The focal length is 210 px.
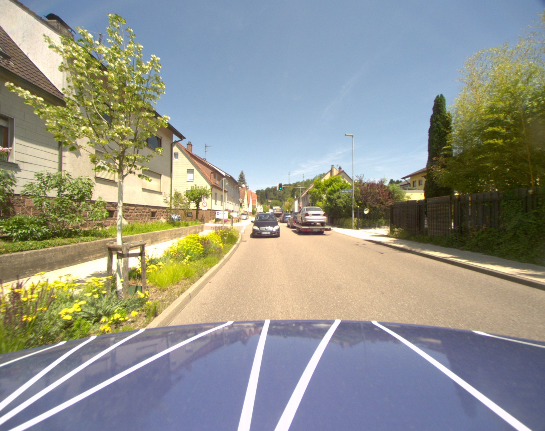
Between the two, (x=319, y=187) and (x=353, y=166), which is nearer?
(x=353, y=166)

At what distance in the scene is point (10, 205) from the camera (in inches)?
246

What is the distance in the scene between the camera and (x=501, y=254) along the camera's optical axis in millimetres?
6367

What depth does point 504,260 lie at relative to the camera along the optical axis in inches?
241

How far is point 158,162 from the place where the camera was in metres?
3.79

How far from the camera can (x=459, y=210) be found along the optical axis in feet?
25.9

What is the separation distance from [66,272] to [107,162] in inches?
173

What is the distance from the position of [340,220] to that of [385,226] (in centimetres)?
463

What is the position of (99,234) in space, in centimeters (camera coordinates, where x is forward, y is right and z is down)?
(779, -664, 72)

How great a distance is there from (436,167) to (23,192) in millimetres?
15334

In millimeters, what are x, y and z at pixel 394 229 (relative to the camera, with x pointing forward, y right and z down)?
(11775, 6779, 765)

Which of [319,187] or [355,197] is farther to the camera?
[319,187]

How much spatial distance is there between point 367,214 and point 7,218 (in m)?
19.2

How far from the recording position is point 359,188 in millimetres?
21255

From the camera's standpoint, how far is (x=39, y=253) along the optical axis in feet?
15.8

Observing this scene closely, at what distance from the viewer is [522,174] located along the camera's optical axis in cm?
603

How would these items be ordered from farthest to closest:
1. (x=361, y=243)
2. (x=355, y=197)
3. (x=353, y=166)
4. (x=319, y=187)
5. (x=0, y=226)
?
(x=319, y=187), (x=355, y=197), (x=353, y=166), (x=361, y=243), (x=0, y=226)

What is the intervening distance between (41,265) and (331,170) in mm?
51776

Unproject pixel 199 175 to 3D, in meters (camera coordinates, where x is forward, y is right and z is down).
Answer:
(26.26, -9.34, -5.03)

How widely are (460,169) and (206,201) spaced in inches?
842

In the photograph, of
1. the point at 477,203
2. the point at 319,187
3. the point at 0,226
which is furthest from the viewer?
the point at 319,187

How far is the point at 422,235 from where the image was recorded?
9.62 metres

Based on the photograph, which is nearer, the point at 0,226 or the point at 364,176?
the point at 0,226
